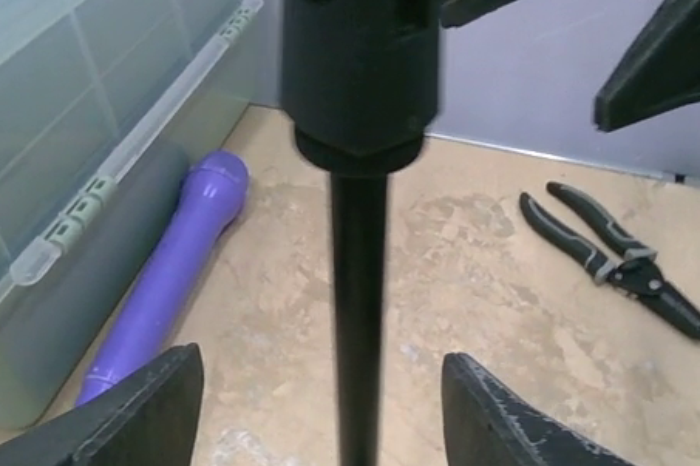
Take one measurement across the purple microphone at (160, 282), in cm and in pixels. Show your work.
Actual span ≈ 3.4 cm
Opposite edges: (141, 272), (188, 296)
Span in pixels = √((188 - 141)² + (296 - 272)²) = 53 px
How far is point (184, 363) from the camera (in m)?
0.13
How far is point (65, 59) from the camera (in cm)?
35.2
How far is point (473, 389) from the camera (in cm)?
11.5
